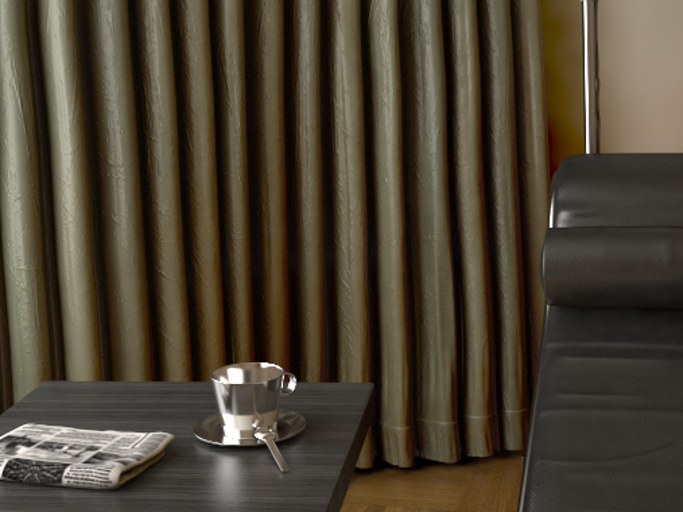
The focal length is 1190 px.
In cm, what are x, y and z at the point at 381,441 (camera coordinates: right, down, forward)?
(10, 44, 288)

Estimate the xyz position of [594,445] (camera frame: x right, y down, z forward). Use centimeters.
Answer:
(38, 28, 180)

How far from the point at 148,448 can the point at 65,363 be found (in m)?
0.95

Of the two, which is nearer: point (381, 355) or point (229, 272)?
point (229, 272)

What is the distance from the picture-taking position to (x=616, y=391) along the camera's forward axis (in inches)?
73.7

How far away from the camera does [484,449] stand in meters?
2.88

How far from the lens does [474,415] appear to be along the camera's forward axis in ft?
9.42

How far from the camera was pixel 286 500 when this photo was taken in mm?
1379

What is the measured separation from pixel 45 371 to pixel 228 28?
31.0 inches

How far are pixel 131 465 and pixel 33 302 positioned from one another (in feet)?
3.14

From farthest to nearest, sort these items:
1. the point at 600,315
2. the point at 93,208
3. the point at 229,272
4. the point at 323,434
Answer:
the point at 229,272 > the point at 93,208 > the point at 600,315 > the point at 323,434

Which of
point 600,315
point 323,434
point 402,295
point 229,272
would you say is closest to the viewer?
point 323,434

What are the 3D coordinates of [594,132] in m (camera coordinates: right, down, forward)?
(0.51, -0.25, 2.36)

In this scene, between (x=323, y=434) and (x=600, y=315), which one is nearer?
(x=323, y=434)

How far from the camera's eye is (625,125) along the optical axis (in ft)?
9.93

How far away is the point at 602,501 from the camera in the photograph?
1727mm

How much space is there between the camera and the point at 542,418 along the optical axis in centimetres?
186

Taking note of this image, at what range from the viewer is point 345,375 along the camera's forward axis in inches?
111

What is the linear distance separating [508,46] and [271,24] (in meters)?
0.60

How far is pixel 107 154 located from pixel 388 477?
3.39 feet

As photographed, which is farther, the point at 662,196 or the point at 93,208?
the point at 93,208

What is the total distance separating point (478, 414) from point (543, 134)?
68 cm

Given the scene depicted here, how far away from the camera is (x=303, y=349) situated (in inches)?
109
